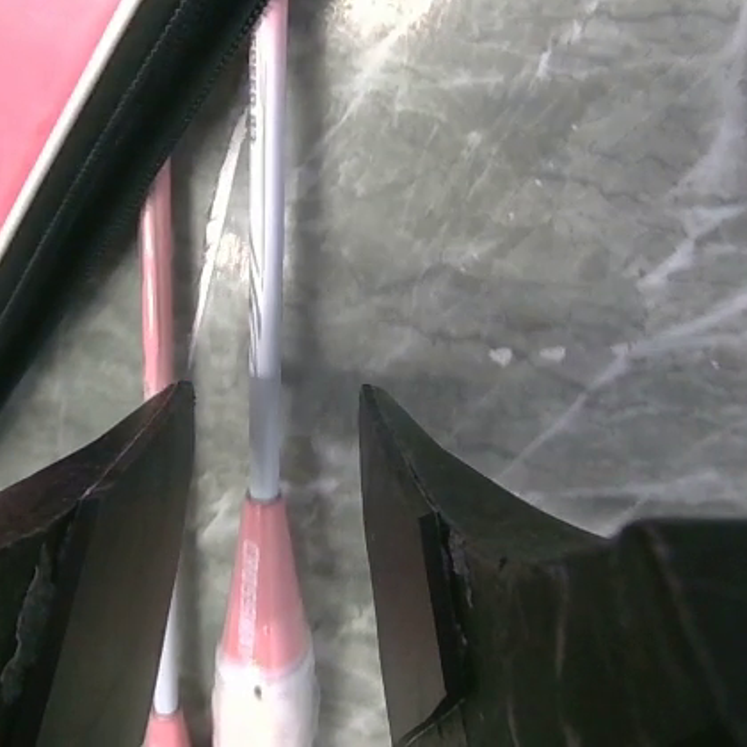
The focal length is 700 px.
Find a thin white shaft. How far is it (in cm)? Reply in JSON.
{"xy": [271, 40], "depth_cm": 13.0}
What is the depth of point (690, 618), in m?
0.031
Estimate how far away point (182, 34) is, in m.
0.124
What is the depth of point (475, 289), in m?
0.148
